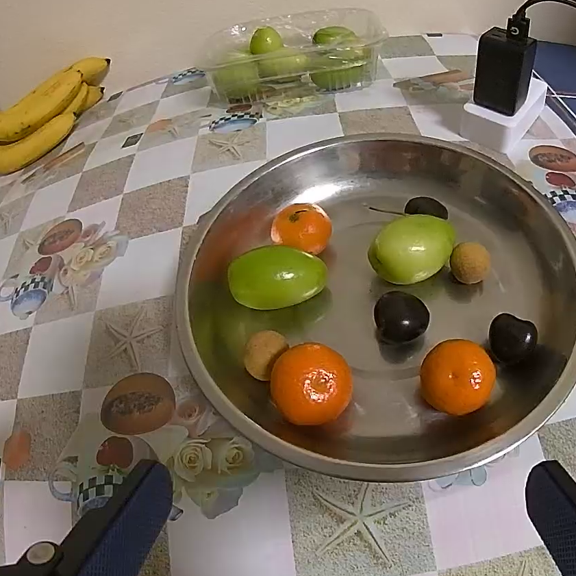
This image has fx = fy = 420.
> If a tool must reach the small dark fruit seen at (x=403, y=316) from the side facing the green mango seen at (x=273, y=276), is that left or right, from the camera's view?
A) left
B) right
A)
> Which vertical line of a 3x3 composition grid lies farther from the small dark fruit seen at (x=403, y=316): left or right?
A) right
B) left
B)
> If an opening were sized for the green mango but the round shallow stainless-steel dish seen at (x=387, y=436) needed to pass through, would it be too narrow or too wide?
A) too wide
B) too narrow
B)
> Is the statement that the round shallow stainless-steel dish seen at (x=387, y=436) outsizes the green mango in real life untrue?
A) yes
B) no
B)
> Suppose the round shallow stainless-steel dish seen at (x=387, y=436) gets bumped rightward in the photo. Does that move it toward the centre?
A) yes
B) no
B)
